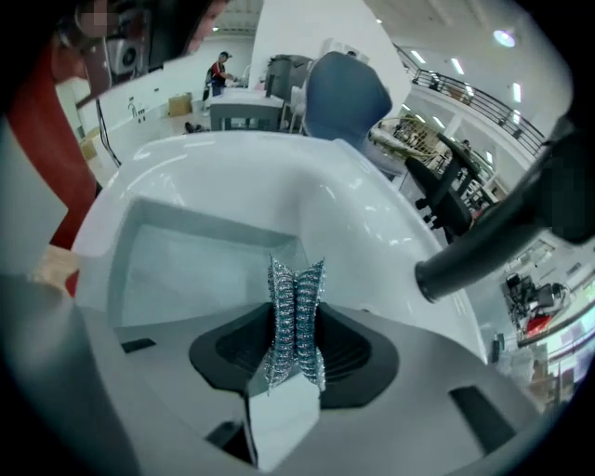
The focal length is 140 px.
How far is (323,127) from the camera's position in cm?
57.0

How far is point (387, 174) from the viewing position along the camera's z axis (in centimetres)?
45.2

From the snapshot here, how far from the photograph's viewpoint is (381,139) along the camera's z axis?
66.1 cm

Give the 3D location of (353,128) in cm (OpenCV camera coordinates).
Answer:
(28.6, -56.4, 59.7)

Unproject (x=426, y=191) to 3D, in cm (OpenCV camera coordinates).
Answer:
(64.9, -23.1, 55.2)

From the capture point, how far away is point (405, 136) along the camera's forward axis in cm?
284.0

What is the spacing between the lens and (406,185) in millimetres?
903

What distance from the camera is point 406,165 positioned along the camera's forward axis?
607 mm

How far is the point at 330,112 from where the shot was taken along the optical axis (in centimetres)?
53.7

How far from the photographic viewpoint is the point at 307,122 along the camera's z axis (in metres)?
0.558

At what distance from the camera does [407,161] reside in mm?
595
